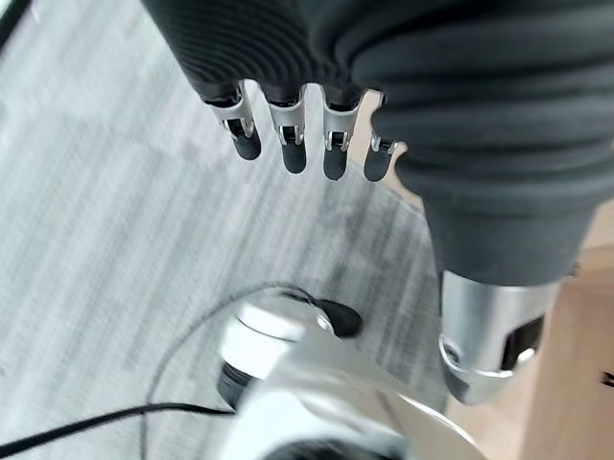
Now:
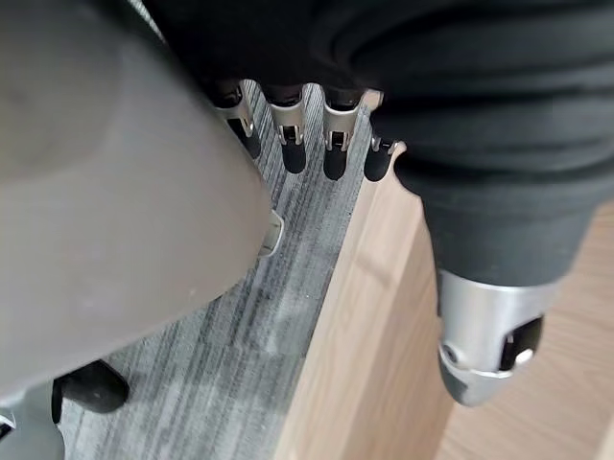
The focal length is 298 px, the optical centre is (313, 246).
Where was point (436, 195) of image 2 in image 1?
on the gripper
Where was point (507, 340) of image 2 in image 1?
on the gripper
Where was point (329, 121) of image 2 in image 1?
on the gripper
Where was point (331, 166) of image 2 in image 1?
on the gripper
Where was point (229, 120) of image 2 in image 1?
on the gripper
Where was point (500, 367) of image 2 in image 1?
on the gripper
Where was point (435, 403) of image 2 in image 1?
out of view
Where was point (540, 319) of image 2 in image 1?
on the gripper
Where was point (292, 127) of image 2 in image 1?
on the gripper
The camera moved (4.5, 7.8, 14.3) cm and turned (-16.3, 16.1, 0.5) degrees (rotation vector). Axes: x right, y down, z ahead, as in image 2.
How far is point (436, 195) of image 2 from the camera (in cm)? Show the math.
Same point in image 1: it moves with the camera, so can't triangulate
Depth by eye ≈ 5.8 cm
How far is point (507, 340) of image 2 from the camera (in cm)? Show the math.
Same point in image 1: it moves with the camera, so can't triangulate
Depth by eye ≈ 6.7 cm
